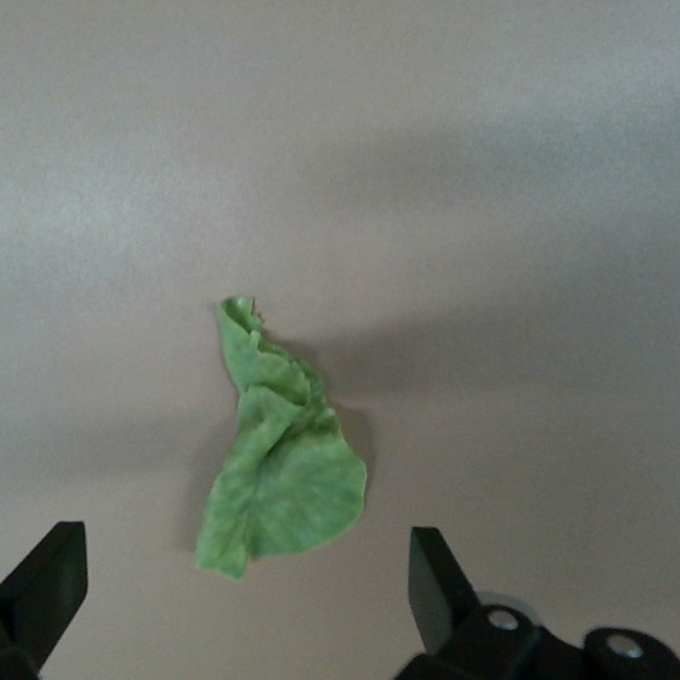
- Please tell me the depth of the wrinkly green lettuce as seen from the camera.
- 0.279 m
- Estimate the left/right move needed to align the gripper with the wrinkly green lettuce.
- 0.012 m to the right
